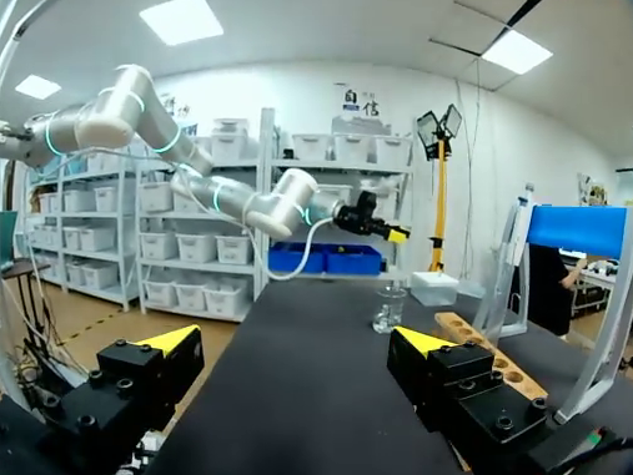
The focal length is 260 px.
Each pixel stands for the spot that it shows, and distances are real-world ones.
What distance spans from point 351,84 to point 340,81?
0.387 ft

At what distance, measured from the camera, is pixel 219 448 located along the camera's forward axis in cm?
18.5

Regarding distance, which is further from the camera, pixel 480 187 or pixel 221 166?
pixel 480 187

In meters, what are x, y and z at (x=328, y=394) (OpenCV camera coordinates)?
(0.019, 0.203, 0.298)

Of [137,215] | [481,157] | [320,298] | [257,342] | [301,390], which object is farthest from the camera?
[481,157]

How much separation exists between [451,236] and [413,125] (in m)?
1.206

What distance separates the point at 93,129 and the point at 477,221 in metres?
3.078

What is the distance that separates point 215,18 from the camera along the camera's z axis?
149.2cm

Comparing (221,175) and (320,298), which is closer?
(320,298)

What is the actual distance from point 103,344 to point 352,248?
2250mm

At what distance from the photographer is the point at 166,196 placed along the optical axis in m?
1.910

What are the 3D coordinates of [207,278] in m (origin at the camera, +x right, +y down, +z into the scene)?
(-0.983, 0.376, 2.236)

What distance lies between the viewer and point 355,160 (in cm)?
197.6

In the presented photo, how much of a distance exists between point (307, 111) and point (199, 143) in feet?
3.600

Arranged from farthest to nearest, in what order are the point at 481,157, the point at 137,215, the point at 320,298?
1. the point at 481,157
2. the point at 137,215
3. the point at 320,298

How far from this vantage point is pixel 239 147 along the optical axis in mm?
2000

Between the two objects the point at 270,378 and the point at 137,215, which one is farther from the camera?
the point at 137,215

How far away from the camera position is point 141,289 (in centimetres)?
201.0

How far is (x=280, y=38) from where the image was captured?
196.9cm

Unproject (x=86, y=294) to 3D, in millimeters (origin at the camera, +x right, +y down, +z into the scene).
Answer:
(-2618, 670, 2115)

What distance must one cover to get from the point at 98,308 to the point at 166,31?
107.98 inches

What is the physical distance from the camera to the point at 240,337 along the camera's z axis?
44.6cm

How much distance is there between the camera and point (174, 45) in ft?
5.994
